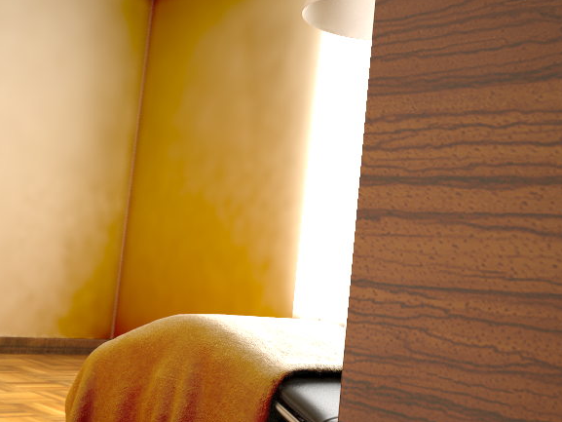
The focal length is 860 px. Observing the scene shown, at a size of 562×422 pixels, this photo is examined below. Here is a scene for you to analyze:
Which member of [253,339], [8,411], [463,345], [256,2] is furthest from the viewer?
[256,2]

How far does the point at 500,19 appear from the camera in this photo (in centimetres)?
22

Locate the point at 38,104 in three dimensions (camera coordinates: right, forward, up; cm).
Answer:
(-152, 531, 66)

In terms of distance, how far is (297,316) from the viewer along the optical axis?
14.8 ft

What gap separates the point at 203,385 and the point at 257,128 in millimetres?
2959

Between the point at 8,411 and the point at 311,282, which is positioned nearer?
the point at 8,411

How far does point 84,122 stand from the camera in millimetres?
5551

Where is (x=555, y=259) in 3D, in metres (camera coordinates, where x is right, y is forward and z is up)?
(0.06, 0.21, -0.01)

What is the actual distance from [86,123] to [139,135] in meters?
0.41

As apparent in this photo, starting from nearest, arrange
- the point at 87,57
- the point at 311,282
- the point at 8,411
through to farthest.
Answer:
1. the point at 8,411
2. the point at 311,282
3. the point at 87,57

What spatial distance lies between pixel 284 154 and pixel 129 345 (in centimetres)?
253

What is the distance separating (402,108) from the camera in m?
0.24

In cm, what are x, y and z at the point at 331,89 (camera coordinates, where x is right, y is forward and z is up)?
(27, 453, 64)

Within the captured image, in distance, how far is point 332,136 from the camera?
4.51m

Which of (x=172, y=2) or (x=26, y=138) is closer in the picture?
(x=26, y=138)

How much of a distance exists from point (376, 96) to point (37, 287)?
17.5 ft

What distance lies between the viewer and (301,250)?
4.56 metres

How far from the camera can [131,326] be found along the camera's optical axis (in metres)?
5.62

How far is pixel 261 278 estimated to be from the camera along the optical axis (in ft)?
15.9

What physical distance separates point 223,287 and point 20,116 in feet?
5.37

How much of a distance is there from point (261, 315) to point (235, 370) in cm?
268

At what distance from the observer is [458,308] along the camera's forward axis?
0.73 feet

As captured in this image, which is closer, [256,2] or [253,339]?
[253,339]
